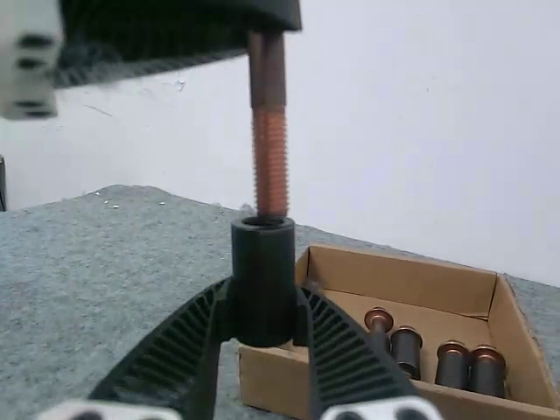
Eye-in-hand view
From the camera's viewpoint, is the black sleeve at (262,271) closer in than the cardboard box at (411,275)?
Yes
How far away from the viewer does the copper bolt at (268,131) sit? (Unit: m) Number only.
0.110
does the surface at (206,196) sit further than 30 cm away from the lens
Yes
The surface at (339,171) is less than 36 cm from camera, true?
No
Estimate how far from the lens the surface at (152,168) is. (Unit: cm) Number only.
63.7
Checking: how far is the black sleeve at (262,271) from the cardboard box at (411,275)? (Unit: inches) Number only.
10.4
